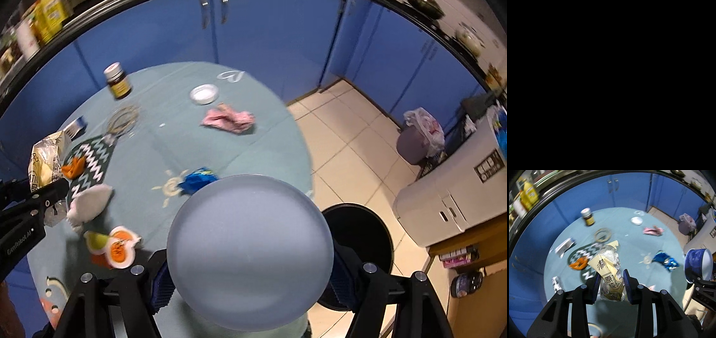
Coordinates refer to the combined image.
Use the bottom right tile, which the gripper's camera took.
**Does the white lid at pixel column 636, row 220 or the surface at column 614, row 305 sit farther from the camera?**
The white lid at pixel column 636, row 220

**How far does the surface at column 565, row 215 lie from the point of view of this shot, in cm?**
Approx. 32.8 cm

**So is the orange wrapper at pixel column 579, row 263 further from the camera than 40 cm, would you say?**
Nope

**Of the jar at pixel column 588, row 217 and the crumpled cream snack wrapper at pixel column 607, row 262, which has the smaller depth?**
The crumpled cream snack wrapper

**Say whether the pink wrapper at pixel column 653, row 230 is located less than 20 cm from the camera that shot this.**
Nope

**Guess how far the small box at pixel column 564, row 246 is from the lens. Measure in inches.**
Approx. 9.8 in

